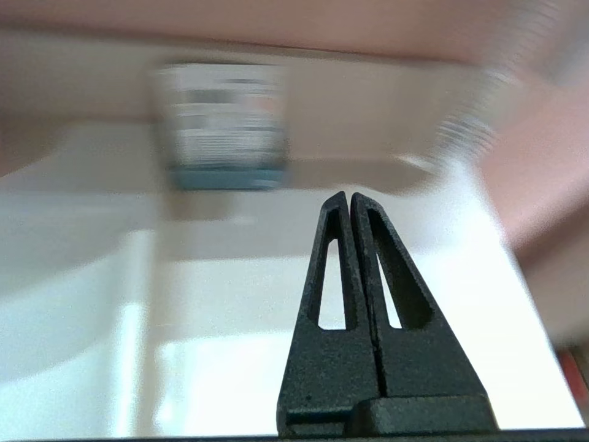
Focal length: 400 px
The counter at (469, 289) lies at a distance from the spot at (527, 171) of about 26.7 cm.
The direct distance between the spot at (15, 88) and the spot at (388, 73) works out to 32.5 cm.
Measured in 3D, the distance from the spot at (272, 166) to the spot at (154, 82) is 13.4 cm.
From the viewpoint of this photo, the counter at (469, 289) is 41.0 cm away.
